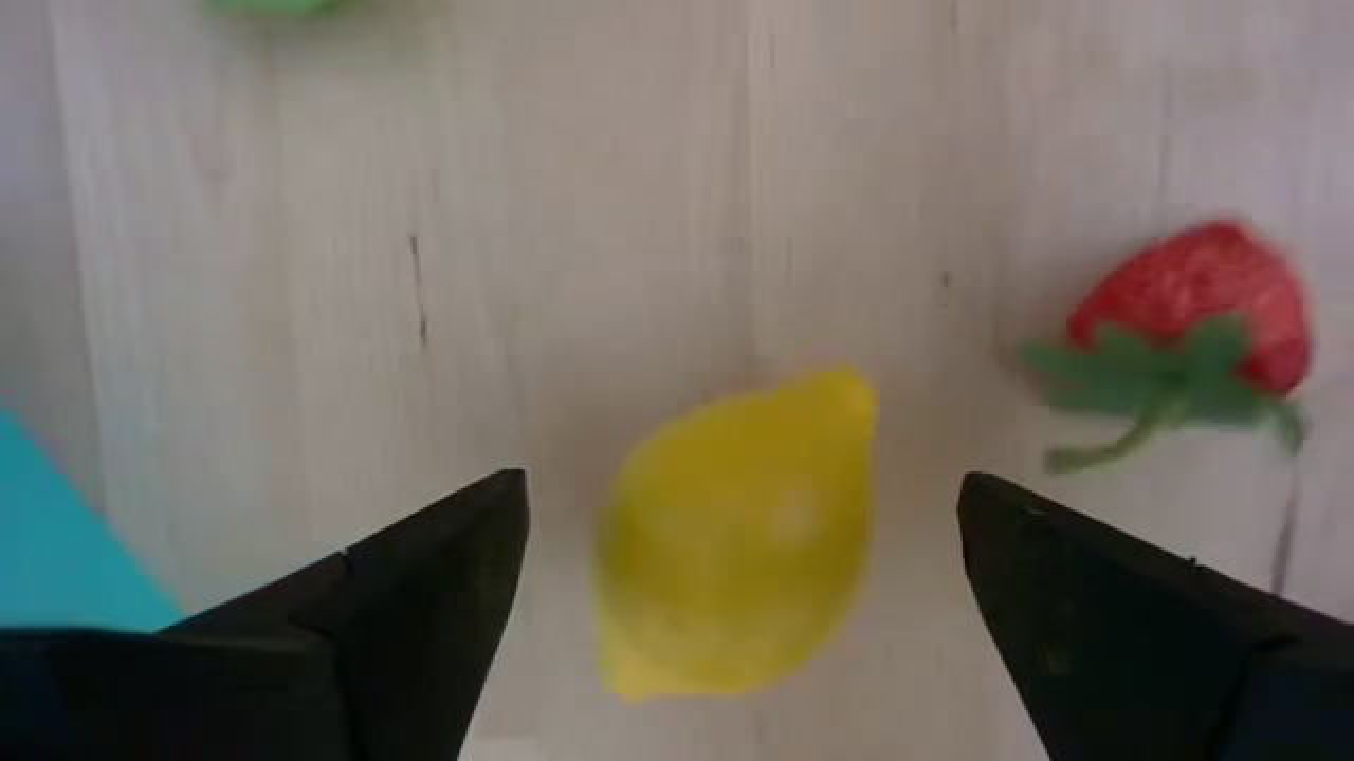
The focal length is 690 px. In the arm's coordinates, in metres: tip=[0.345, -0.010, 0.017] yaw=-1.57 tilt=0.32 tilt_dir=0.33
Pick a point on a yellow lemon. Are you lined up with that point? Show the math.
Yellow lemon: at (737, 527)
Spot straight below the gripper: (746, 506)
Error right in the image ≈ -0.001 m
Error up in the image ≈ 0.000 m
Image right, in the arm's axes = (cos(yaw), sin(yaw)) = (cos(-1.57), sin(-1.57)) = (0.001, -1.000)
Image up, in the arm's axes = (-sin(yaw), cos(yaw)) = (1.000, 0.001)
Move = error right × image right + error up × image up = -0.001 × (0.001, -1.000) + 0.000 × (1.000, 0.001) = (0.000, 0.001) m
Target = tip + move = (0.345, -0.010) + (0.000, 0.001) = (0.345, -0.009) m
Distance to move = √(0.000² + 0.001²) = 0.001 m
Lined up (within 0.02 m)? 0.001 < 0.02, so yes
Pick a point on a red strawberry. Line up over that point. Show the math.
Red strawberry: at (1185, 337)
Spot straight below the gripper: (746, 506)
Error right in the image ≈ 0.064 m
Error up in the image ≈ 0.026 m
Image right, in the arm's axes = (cos(yaw), sin(yaw)) = (cos(-1.57), sin(-1.57)) = (0.001, -1.000)
Image up, in the arm's axes = (-sin(yaw), cos(yaw)) = (1.000, 0.001)
Move = error right × image right + error up × image up = 0.064 × (0.001, -1.000) + 0.026 × (1.000, 0.001) = (0.026, -0.064) m
Target = tip + move = (0.345, -0.010) + (0.026, -0.064) = (0.371, -0.074) m
Distance to move = √(0.026² + (-0.064)²) = 0.069 m
Lined up to begin with (within 0.02 m)? 0.069 ≥ 0.02, so no
